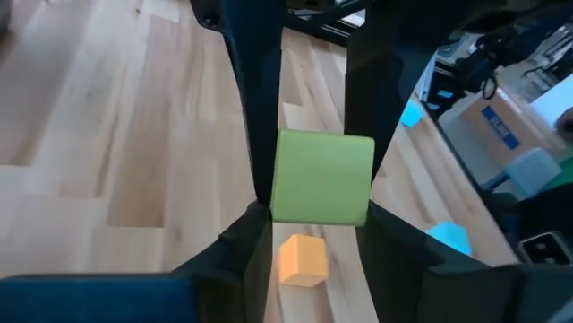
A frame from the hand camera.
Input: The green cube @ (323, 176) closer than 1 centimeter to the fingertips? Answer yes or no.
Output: No
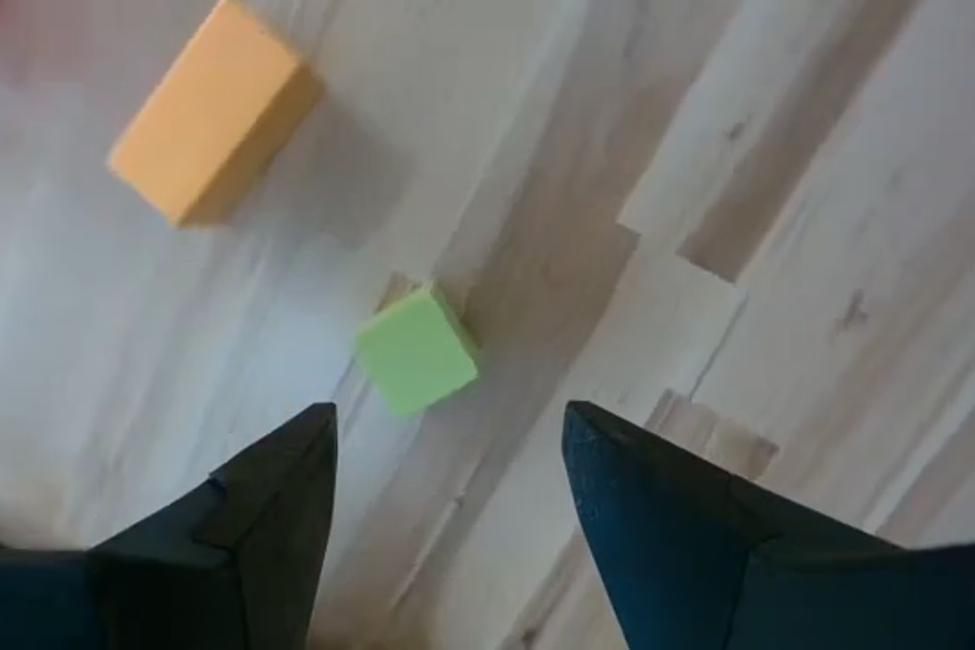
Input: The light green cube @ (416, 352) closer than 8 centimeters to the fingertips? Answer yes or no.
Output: Yes
